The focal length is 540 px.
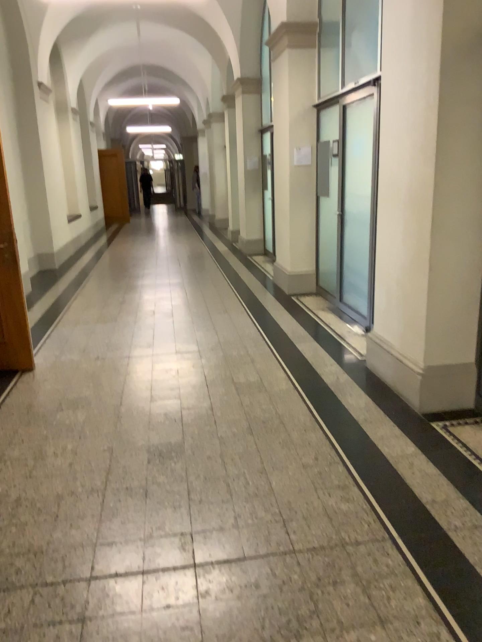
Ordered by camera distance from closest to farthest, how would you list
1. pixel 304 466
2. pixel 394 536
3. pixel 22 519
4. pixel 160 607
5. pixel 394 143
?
pixel 160 607 < pixel 394 536 < pixel 22 519 < pixel 304 466 < pixel 394 143

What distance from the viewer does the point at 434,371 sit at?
3.28 meters

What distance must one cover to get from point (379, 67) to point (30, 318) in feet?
11.6

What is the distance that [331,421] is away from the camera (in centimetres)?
328

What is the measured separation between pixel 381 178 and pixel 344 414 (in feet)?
4.95

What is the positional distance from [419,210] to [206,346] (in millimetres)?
2203

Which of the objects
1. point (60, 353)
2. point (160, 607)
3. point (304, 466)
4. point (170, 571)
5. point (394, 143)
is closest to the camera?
point (160, 607)

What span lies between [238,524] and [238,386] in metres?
1.57

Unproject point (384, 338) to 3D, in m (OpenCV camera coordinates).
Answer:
(1.01, 0.14, 3.85)

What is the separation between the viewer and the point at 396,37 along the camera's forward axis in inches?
123

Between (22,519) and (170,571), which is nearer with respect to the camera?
(170,571)

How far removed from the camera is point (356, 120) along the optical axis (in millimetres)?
4801

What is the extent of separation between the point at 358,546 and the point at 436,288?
1.63m

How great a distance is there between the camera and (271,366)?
13.8 ft

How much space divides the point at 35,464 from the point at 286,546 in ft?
4.88

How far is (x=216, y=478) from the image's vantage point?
8.82 ft

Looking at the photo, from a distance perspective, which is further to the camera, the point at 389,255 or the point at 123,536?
the point at 389,255

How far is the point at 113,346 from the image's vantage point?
474cm

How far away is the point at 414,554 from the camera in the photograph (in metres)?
2.12

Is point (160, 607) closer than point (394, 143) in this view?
Yes

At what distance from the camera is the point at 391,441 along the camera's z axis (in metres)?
3.01

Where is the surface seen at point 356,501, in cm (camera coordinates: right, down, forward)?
(52, 84, 247)

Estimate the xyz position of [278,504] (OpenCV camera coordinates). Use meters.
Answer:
(0.17, 0.85, 2.47)
